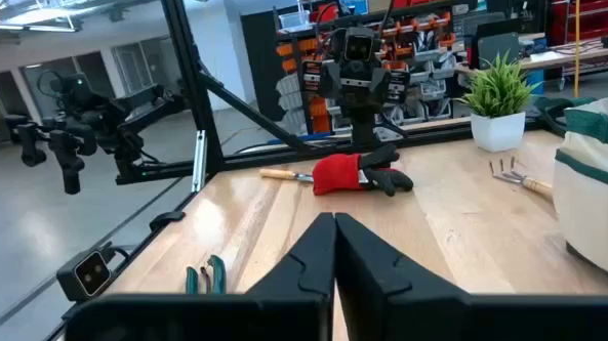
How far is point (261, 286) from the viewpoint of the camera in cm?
6.1

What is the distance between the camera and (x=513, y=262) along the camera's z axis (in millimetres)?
344

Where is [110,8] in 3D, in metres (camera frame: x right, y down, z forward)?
(-2.737, -2.284, 4.570)

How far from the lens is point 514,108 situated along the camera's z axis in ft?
1.90

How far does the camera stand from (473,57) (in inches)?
84.68

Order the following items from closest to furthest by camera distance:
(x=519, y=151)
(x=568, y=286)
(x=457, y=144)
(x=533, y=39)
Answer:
(x=568, y=286) < (x=519, y=151) < (x=457, y=144) < (x=533, y=39)

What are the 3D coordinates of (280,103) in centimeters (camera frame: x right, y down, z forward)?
(-21.7, -60.6, 301.3)

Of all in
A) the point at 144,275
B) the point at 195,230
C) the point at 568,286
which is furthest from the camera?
the point at 195,230

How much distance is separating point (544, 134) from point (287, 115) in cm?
253.1

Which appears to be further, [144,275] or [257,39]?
[257,39]

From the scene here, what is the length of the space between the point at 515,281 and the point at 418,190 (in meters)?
0.23

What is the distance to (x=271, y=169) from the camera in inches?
28.48

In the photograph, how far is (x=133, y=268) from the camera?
1.494ft

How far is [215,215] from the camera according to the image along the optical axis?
1.891 feet

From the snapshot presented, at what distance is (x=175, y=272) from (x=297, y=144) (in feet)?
1.36

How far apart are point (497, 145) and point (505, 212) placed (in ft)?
0.76

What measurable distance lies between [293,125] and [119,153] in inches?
90.69

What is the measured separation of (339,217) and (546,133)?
2.442 feet

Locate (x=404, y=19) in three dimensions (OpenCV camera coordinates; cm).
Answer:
(66.2, -99.6, 218.6)

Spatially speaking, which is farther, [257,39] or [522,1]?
[257,39]

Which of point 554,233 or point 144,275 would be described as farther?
point 144,275

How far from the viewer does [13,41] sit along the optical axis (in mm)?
4432

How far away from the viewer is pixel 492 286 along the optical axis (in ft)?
1.04
